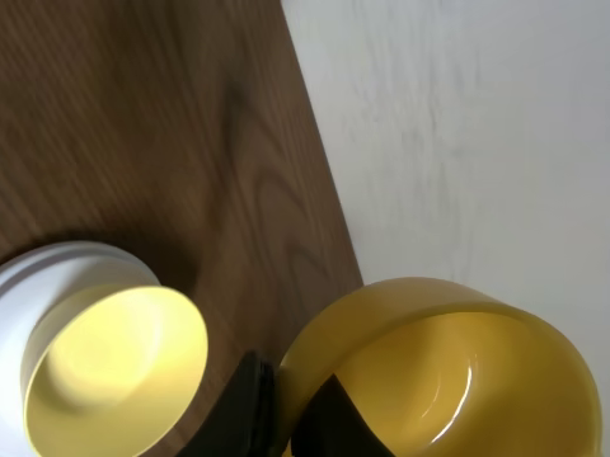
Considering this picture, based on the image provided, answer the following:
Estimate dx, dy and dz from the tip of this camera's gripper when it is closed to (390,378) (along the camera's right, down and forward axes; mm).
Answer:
(29, 7, 18)

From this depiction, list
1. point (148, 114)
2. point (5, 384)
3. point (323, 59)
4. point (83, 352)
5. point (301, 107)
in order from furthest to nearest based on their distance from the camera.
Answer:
1. point (301, 107)
2. point (323, 59)
3. point (148, 114)
4. point (83, 352)
5. point (5, 384)

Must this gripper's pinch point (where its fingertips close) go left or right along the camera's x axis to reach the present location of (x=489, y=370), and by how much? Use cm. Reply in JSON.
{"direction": "right", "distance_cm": 5.7}

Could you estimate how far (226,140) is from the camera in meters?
0.381

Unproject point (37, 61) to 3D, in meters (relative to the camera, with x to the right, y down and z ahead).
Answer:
(-0.169, -0.105, 0.249)

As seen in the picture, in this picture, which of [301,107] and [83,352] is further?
[301,107]

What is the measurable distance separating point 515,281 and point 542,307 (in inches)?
1.84

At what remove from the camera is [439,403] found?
0.124m

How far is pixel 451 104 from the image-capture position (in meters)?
0.375

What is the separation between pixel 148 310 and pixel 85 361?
5.3cm

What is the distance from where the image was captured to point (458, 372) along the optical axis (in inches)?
4.72

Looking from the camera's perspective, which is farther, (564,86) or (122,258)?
(564,86)

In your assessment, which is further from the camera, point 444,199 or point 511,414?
point 444,199

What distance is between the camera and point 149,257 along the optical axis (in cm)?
34.0

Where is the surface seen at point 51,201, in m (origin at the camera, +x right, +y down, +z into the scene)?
(-0.173, -0.019, 0.271)

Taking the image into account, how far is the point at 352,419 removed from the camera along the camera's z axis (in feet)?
0.209

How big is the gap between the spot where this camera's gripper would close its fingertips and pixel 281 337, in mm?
430

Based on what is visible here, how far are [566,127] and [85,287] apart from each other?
0.378m

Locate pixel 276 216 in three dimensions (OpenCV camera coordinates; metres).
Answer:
(-0.032, -0.013, 0.458)

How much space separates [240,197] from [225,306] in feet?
0.375

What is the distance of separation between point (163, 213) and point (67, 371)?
0.139 metres

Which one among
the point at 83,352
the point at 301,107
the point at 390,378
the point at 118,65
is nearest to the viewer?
the point at 390,378

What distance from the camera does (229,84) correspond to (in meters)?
0.369

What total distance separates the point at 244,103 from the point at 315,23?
4.02 inches

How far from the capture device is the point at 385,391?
11.5 cm

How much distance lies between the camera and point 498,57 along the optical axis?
0.327 m

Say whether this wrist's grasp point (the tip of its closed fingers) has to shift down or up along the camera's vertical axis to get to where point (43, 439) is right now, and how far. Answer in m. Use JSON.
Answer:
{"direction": "down", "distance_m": 0.086}
